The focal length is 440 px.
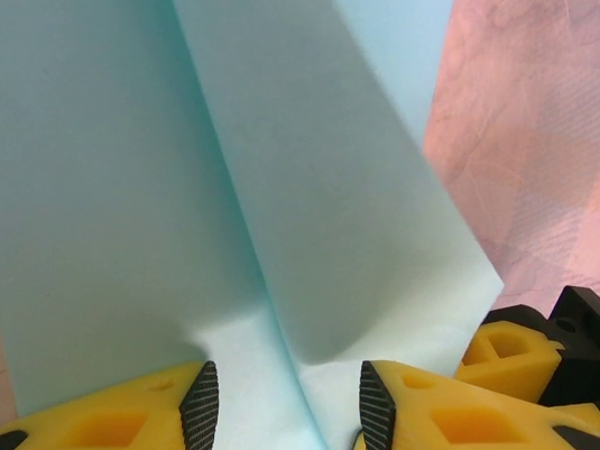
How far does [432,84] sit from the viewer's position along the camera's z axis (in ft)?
0.37

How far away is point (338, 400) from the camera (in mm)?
116

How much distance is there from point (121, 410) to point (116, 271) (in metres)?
0.02

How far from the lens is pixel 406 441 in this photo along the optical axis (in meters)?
0.06

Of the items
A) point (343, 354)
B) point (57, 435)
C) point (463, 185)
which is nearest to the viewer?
point (57, 435)

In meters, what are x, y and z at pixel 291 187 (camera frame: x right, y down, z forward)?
(-0.002, -0.007, 0.083)

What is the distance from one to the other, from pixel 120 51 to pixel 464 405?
7.4 centimetres

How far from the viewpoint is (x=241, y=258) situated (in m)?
0.09

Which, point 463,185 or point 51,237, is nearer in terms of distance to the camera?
point 51,237

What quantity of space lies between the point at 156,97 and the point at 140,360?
47 millimetres

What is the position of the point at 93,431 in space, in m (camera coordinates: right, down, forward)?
(-0.032, 0.032, 0.067)

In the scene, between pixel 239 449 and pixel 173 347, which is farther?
pixel 239 449

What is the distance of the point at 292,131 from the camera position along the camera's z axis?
79 millimetres

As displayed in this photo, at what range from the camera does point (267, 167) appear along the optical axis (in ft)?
0.26

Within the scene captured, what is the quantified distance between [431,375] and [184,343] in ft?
0.15

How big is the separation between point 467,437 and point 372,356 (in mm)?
38

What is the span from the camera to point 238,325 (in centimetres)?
9.4

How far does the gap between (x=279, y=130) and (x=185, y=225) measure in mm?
24

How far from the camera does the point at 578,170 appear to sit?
0.24 m

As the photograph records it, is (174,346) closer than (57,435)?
No

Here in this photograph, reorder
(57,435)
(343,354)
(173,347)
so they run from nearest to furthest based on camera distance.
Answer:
(57,435) → (173,347) → (343,354)

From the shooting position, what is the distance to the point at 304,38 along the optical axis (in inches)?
3.02

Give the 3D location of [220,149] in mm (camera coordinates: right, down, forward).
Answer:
(-14, -13, 76)
